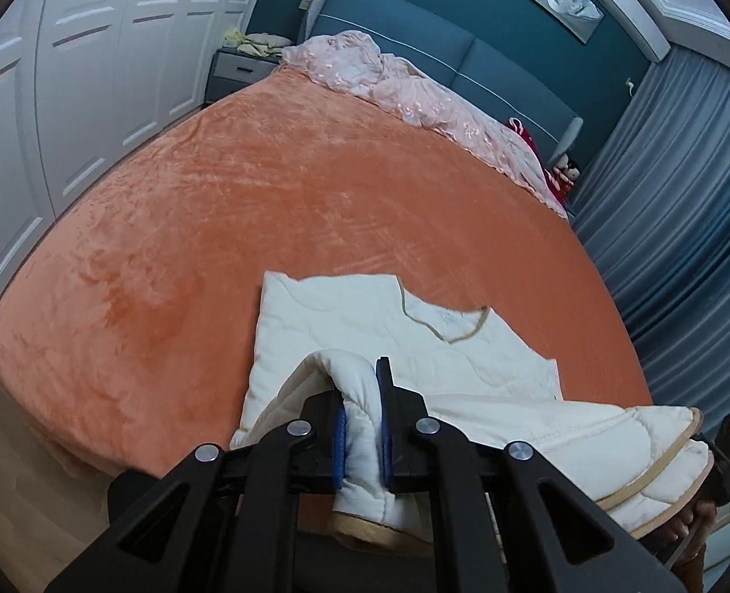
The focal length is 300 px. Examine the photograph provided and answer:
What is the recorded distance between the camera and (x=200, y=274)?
13.62 inches

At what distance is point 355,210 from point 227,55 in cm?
159.6

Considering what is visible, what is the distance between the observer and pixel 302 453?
7.4cm

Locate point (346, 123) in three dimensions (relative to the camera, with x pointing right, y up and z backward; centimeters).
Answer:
(-6.0, 58.2, -89.7)

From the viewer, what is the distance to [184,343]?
0.284 m

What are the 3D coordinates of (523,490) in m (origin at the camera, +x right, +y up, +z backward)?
(0.038, -0.046, -0.053)

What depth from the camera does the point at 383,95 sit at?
1.175 meters

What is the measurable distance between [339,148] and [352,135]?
0.472 feet

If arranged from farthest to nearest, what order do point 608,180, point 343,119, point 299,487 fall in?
1. point 608,180
2. point 343,119
3. point 299,487

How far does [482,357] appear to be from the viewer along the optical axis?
444 millimetres

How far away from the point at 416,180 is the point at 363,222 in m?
0.328

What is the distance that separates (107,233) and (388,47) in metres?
1.743

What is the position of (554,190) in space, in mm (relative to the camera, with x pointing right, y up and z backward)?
(1171, 644, -1513)

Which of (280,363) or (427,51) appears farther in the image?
(427,51)

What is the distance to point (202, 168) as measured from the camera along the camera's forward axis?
46.9 cm

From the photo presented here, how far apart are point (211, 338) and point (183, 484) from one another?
280 millimetres

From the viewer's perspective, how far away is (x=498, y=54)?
130.5 cm

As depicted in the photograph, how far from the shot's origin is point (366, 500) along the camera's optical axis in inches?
2.84

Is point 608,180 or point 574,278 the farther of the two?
point 608,180

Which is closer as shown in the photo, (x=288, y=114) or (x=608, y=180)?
(x=288, y=114)

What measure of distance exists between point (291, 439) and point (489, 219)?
934mm

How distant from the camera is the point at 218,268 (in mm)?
364

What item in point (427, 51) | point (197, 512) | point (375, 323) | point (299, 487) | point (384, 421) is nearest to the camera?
point (197, 512)
